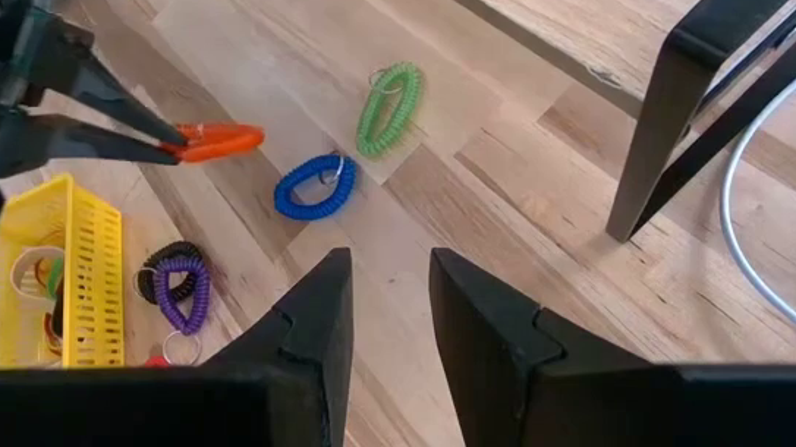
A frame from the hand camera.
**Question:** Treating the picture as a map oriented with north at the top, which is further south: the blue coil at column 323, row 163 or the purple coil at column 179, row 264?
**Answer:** the purple coil

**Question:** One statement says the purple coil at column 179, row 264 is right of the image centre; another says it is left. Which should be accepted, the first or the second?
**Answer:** the second

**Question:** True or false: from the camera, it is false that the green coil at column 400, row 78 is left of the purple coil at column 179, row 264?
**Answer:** true

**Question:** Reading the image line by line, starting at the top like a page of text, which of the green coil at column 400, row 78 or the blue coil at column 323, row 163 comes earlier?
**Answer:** the green coil

